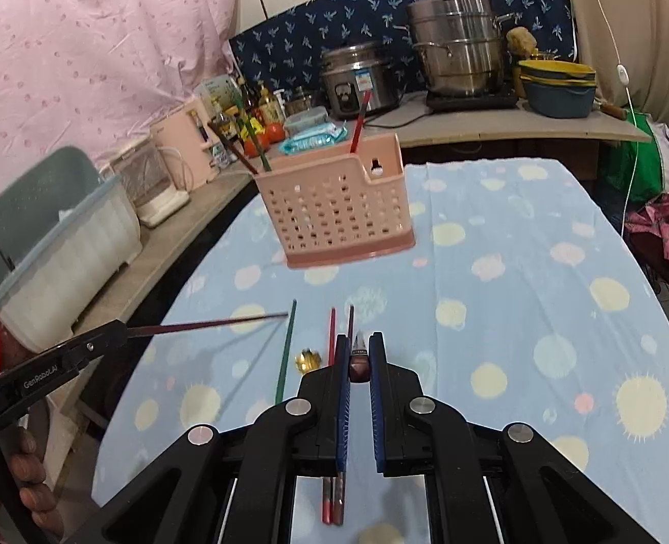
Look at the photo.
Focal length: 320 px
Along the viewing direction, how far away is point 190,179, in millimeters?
824
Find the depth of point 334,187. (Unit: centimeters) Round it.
38
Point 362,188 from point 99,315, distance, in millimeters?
515
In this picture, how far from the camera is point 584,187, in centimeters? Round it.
71
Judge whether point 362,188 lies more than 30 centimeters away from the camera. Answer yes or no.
Yes.
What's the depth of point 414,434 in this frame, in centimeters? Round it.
7
